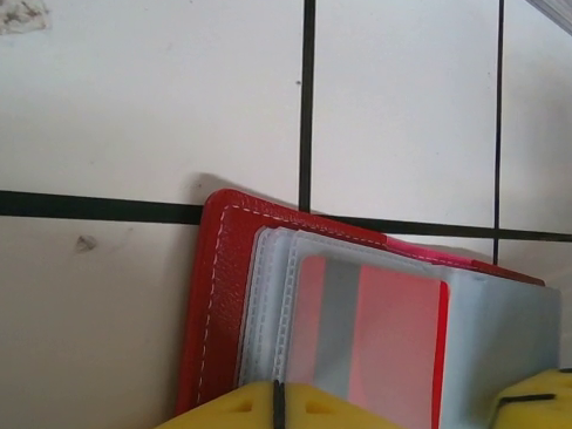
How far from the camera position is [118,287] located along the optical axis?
0.271 feet

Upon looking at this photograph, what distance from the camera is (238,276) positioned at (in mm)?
94

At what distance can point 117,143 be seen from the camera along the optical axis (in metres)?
0.08

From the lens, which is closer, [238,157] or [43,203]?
[43,203]

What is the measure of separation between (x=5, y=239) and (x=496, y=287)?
149 mm

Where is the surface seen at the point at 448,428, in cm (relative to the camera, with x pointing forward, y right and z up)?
(13.5, 4.8, -6.3)

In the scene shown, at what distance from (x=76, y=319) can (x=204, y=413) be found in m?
0.03

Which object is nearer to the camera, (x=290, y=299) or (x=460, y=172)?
(x=290, y=299)

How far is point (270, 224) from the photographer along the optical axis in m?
0.10

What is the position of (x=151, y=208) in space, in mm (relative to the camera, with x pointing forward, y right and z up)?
(87, -25, 1)

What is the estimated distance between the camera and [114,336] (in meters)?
0.08

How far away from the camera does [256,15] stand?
0.10 metres

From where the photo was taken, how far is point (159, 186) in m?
0.09

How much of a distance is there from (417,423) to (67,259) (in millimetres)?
99

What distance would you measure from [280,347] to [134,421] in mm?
32

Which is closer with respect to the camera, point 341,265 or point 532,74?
point 341,265

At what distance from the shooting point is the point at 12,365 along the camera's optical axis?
71 millimetres
